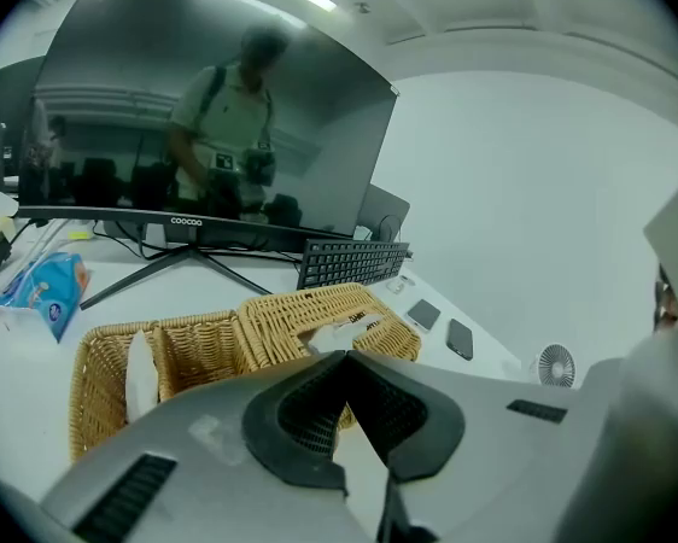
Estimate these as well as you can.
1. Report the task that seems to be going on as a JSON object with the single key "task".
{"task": "reaching toward a woven basket on a desk"}
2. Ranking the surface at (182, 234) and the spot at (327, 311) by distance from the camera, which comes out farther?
The surface at (182, 234).
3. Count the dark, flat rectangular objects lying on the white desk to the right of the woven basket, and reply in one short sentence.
There are two dark, flat rectangular objects there.
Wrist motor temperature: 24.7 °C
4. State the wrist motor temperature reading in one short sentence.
The wrist motor temperature is 24.7 °C.
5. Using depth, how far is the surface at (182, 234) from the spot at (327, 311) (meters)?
0.336 m.
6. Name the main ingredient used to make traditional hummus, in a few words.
Chickpeas
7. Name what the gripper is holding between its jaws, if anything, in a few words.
Nothing visible
